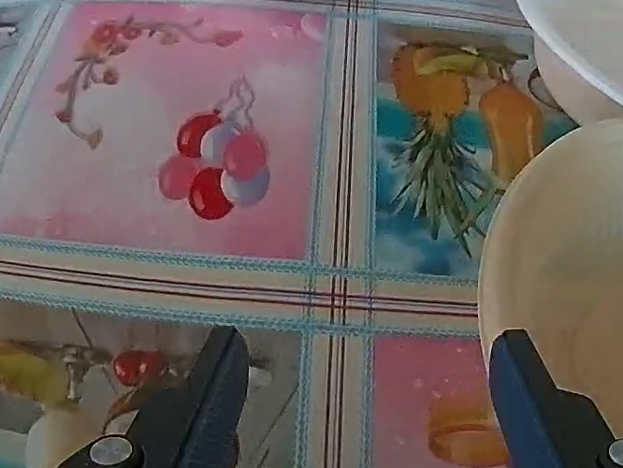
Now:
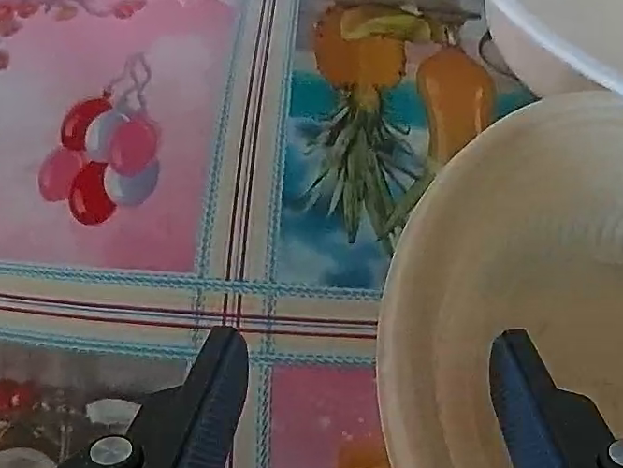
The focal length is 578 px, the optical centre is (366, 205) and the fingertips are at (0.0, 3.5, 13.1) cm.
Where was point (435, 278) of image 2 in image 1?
[506, 271]
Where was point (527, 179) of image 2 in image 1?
[577, 192]
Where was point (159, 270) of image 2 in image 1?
[275, 258]
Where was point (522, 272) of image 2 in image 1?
[575, 269]
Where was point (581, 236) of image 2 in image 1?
out of view
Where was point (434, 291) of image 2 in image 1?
[505, 282]
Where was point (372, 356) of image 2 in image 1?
[454, 330]
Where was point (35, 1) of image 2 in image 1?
[137, 25]
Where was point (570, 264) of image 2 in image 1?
[608, 258]
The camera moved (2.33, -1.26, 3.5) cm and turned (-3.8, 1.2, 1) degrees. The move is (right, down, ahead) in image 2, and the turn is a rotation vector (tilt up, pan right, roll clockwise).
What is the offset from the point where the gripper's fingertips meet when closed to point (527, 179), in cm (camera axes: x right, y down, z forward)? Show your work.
Match in image 1: (577, 192)
Lens distortion: too large to triangulate
Depth ≈ 14.3 cm
Right of the camera = (x - centre x) × depth / focal length = (527 - 366) × 14.3 / 578 = 4.0 cm
Down from the camera = (y - centre y) × depth / focal length = (179 - 205) × 14.3 / 578 = -0.6 cm
From the fingertips = (right, down, depth) - fingertips = (4.0, -0.6, 14.3) - (0.0, 3.5, 13.1) = (4.0, -4.1, 1.2) cm
Is that point where the fingertips would close? no
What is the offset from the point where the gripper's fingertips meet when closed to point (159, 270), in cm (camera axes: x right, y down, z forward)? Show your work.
Match in image 1: (275, 258)
Lens distortion: too large to triangulate
Depth ≈ 15.1 cm
Right of the camera ≈ -5.7 cm
Down from the camera ≈ 1.8 cm
From the fingertips = (right, down, depth) - fingertips = (-5.7, 1.8, 15.1) - (0.0, 3.5, 13.1) = (-5.7, -1.7, 2.0) cm
Is that point where the fingertips would close? no
